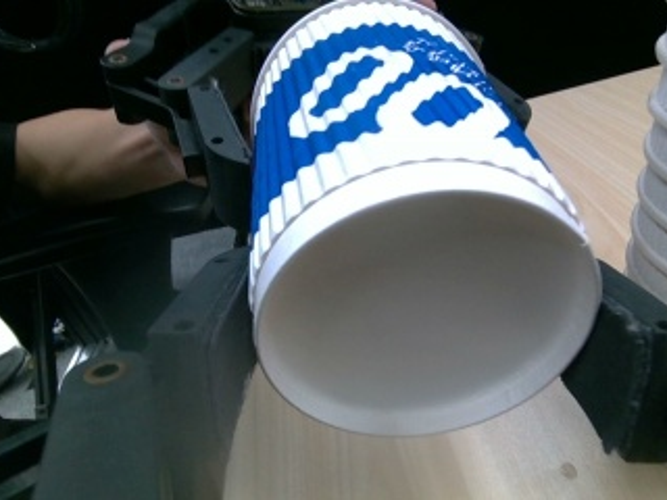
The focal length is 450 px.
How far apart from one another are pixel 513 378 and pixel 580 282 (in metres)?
0.02

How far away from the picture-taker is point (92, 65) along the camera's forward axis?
3.539 feet

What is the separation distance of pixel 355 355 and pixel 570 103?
50.0 centimetres

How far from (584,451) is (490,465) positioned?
40mm

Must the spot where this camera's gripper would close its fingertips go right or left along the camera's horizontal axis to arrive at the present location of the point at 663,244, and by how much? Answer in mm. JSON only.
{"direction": "right", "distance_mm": 88}

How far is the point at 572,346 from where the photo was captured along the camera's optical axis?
7.5 cm

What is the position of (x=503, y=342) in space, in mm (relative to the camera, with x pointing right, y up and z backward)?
(29, -16, -76)

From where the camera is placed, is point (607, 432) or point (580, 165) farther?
point (580, 165)

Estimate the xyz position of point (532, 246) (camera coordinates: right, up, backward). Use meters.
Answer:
(0.029, 0.000, -0.065)

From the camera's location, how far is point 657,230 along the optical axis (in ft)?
0.45

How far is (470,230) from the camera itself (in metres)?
0.06

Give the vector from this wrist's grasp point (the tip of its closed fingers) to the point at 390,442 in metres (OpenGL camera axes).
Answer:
(0.012, -0.084, -0.100)

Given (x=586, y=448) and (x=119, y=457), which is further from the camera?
(x=586, y=448)

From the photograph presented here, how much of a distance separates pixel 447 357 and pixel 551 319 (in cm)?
1.9

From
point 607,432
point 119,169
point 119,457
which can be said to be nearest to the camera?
point 119,457

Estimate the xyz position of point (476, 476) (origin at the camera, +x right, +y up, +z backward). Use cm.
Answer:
(6.1, -9.7, -18.9)

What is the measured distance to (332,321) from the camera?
0.07 meters

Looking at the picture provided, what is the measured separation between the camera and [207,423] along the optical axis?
0.07m

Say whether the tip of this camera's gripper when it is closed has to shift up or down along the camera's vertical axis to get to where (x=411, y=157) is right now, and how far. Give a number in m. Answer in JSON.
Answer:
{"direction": "up", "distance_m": 0.019}

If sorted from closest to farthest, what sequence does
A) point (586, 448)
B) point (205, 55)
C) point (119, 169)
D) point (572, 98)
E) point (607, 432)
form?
point (607, 432) < point (205, 55) < point (586, 448) < point (119, 169) < point (572, 98)

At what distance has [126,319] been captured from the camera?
0.43 m

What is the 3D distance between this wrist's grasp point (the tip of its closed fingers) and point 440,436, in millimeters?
130

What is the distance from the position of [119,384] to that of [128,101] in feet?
0.34

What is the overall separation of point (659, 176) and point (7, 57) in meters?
1.29

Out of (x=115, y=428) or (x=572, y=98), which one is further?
(x=572, y=98)

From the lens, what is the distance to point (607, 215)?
0.31m

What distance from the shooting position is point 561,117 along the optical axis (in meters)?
0.45
